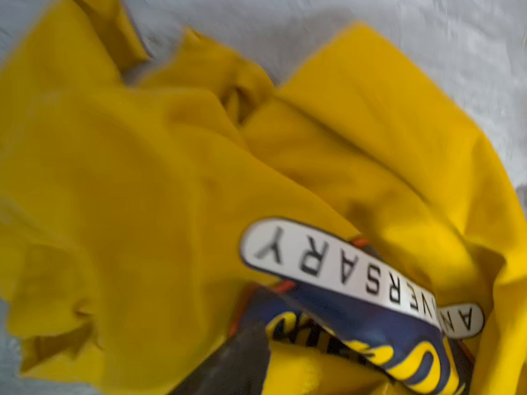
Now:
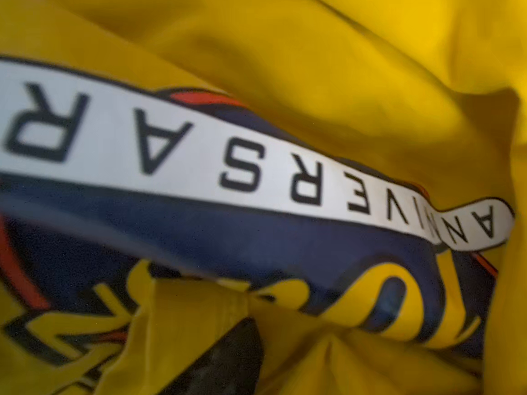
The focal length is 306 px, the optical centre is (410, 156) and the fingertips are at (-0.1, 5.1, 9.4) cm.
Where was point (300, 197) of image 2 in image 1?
[392, 299]
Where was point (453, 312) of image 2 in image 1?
[453, 378]
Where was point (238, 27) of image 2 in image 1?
[369, 196]
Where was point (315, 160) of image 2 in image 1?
[396, 276]
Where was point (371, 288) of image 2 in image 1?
[418, 356]
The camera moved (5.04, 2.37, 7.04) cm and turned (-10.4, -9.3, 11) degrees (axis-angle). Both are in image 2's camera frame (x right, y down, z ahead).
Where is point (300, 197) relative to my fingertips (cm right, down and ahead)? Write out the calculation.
Match in image 1: (392, 299)
Lens distortion: small
With the camera's turn undone = (392, 299) rotated by (10.4, 9.3, -11) degrees = (462, 233)
Shift in x = 462 - 300 = 162 px
Pixels from centre = 462 - 410 = 52 px
Depth = (focal length · move right - pixels from centre · move ahead) / shift = (306 · 5.04 - 52 · 7.04) / 162 = (1542.24 - 366.08) / 162 = 1176.16 / 162 = 7.3 cm
Right of the camera = (x - centre x) · depth / focal length = (300 - 410) · 7.3 / 306 = -2.6 cm
Down from the camera = (y - centre y) · depth / focal length = (197 - 156) · 7.3 / 306 = 1.0 cm
Offset = (right, down, depth) - fingertips = (-2.6, 1.0, 7.3) - (-0.1, 5.1, 9.4) = (-2.5, -4.1, -2.1) cm
Would closing now pinch that exact spot? no
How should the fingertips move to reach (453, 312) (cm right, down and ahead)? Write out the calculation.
Match in image 1: (453, 378)
Lens distortion: small
With the camera's turn undone = (453, 378) rotated by (10.4, 9.3, -11) degrees = (533, 295)
Shift in x = 533 - 453 = 80 px
Pixels from centre = 533 - 410 = 123 px
Depth = (focal length · move right - pixels from centre · move ahead) / shift = (306 · 5.04 - 123 · 7.04) / 80 = (1542.24 - 865.92) / 80 = 676.32 / 80 = 8.5 cm
Right of the camera ≈ 1.2 cm
Down from the camera ≈ 4.0 cm
Offset = (right, down, depth) - fingertips = (1.2, 4.0, 8.5) - (-0.1, 5.1, 9.4) = (1.3, -1.1, -0.9) cm
Would closing now pinch that exact spot? maybe
